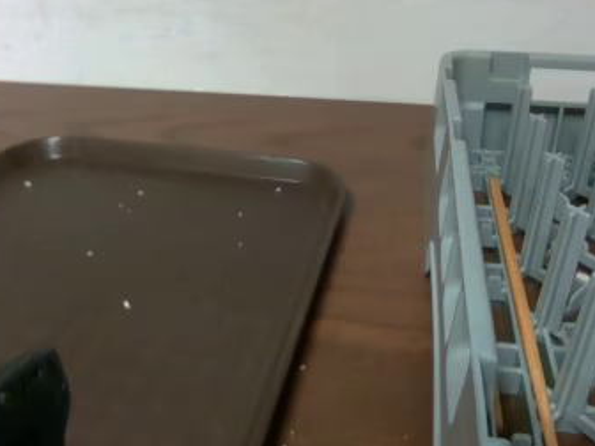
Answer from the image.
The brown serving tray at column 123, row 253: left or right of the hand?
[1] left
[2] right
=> 1
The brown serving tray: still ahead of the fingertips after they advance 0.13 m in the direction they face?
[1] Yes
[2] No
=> 1
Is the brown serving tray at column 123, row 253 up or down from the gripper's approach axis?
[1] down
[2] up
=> 1
